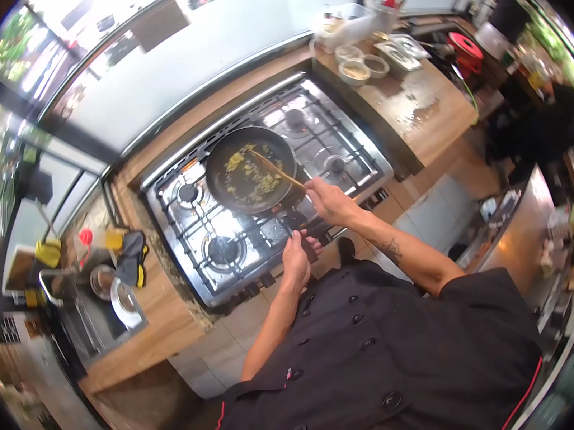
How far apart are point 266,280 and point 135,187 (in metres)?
0.62

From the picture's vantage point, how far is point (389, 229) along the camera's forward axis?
17.08 inches

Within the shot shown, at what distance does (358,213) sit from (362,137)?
36.8 cm

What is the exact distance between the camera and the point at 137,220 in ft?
2.21

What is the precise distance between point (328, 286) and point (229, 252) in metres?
0.35

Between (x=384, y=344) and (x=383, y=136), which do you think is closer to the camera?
(x=384, y=344)

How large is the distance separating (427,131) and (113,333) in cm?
165.9

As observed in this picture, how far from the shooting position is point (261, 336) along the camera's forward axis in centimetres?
44.3

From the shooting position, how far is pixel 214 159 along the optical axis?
66.6cm

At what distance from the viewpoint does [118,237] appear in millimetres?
657

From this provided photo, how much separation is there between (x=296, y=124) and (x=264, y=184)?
0.906ft

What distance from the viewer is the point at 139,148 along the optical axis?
69.5 centimetres

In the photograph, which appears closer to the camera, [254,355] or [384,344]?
[384,344]

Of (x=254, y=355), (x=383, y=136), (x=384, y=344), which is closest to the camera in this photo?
(x=384, y=344)

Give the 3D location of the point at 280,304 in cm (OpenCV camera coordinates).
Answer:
(-1.4, 19.9, 46.5)

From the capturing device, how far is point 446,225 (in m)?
1.40

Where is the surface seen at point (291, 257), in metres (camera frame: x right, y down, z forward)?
(0.010, 0.100, 0.514)

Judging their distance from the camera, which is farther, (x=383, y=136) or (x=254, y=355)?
(x=383, y=136)

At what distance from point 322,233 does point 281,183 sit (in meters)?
0.23

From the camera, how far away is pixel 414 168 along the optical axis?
2.243ft

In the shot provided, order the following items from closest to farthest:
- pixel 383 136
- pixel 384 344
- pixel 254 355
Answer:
pixel 384 344 < pixel 254 355 < pixel 383 136

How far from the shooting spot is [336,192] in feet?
1.68

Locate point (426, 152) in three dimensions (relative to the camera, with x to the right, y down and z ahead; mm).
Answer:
(496, -225, 651)
